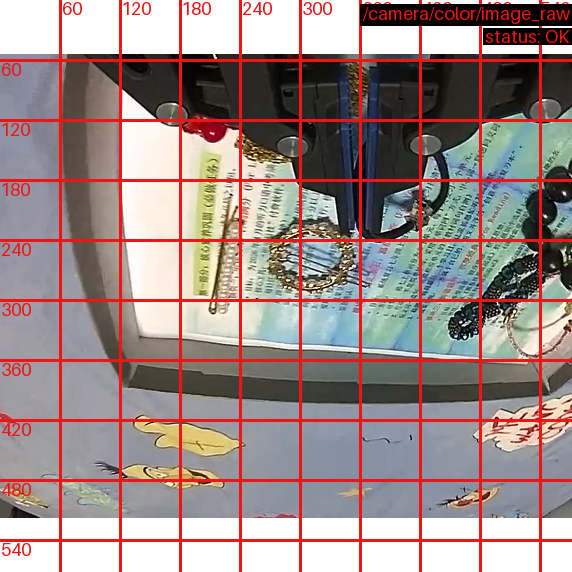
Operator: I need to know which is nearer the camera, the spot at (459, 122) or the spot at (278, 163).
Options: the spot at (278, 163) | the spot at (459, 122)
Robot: the spot at (459, 122)
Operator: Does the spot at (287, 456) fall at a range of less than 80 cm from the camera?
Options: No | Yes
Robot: Yes
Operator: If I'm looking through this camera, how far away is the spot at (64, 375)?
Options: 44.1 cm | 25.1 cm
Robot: 25.1 cm
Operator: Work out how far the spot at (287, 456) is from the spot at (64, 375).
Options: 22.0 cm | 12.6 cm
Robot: 22.0 cm
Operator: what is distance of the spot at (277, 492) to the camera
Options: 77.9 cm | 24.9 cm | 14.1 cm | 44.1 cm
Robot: 44.1 cm
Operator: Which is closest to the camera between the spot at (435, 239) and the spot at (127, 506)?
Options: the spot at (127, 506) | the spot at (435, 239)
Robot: the spot at (435, 239)
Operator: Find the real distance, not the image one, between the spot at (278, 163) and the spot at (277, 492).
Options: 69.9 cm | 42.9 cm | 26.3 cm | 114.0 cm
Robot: 42.9 cm
